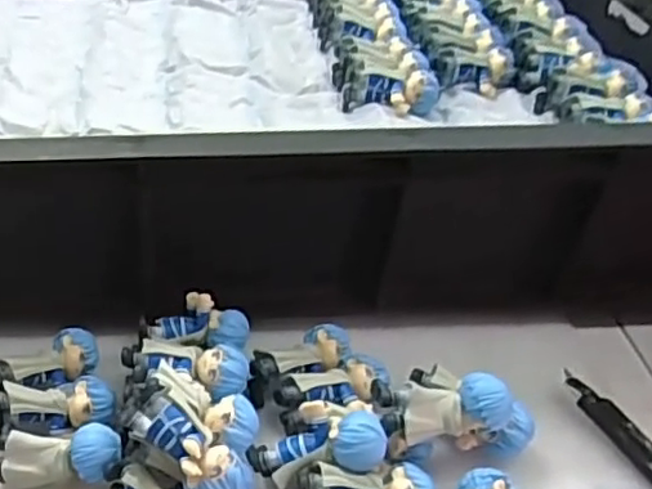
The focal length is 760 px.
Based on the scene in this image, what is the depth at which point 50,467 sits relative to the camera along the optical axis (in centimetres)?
33.5

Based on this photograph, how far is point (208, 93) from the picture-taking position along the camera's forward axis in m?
0.552

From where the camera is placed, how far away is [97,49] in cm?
58.8

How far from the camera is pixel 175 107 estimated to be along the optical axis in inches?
20.88

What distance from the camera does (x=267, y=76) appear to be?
0.587m

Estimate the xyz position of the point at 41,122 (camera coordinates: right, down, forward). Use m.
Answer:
(-0.194, -0.084, 0.504)

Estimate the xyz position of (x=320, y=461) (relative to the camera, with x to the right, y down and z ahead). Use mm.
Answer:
(-3, 101, 349)

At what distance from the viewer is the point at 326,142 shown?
1.326 ft

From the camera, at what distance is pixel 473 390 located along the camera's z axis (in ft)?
1.212

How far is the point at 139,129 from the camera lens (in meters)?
0.501

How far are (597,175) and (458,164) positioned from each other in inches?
2.83

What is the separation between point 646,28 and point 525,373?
0.907ft

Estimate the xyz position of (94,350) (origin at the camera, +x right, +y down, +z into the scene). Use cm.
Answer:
(-12.7, 5.8, 39.9)

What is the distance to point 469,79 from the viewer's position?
0.580 metres
